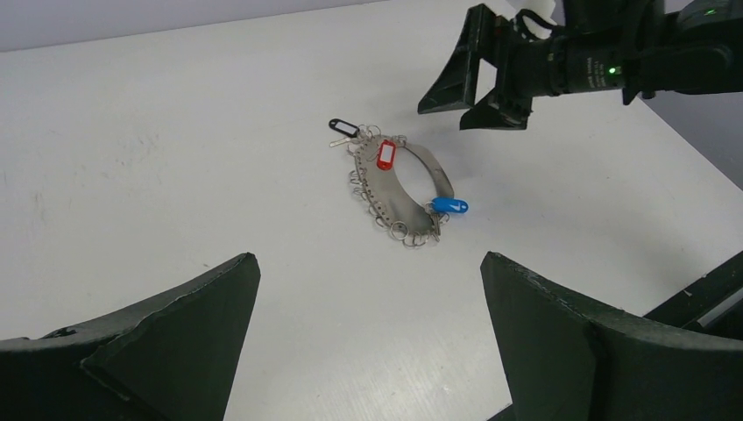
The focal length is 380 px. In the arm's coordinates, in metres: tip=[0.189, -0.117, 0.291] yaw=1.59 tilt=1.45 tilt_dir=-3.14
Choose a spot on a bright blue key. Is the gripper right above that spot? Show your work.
Bright blue key: pixel (444, 205)
Where the gripper would land: (333, 379)
Offset right in the image ≈ 0.127 m
Offset up in the image ≈ 0.209 m
Image right, in the arm's axes = (cos(yaw), sin(yaw)) = (cos(1.59), sin(1.59)) = (-0.019, 1.000)
Image up, in the arm's axes = (-sin(yaw), cos(yaw)) = (-1.000, -0.019)
Move = offset right * image right + offset up * image up = 0.127 * (-0.019, 1.000) + 0.209 * (-1.000, -0.019) = (-0.211, 0.123) m
New position = tip + move = (0.189, -0.117) + (-0.211, 0.123) = (-0.022, 0.006) m
Length of the move = sqrt((-0.211)^2 + 0.123^2) = 0.244 m
Lined up (within 0.02 m)? 0.244 >= 0.02, so no
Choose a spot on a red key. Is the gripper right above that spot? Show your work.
Red key: pixel (385, 157)
Where the gripper would land: (333, 379)
Offset right in the image ≈ 0.053 m
Offset up in the image ≈ 0.287 m
Image right, in the arm's axes = (cos(yaw), sin(yaw)) = (cos(1.59), sin(1.59)) = (-0.019, 1.000)
Image up, in the arm's axes = (-sin(yaw), cos(yaw)) = (-1.000, -0.019)
Move = offset right * image right + offset up * image up = 0.053 * (-0.019, 1.000) + 0.287 * (-1.000, -0.019) = (-0.288, 0.048) m
New position = tip + move = (0.189, -0.117) + (-0.288, 0.048) = (-0.099, -0.069) m
Length of the move = sqrt((-0.288)^2 + 0.048^2) = 0.292 m
Lined up (within 0.02 m)? 0.292 >= 0.02, so no
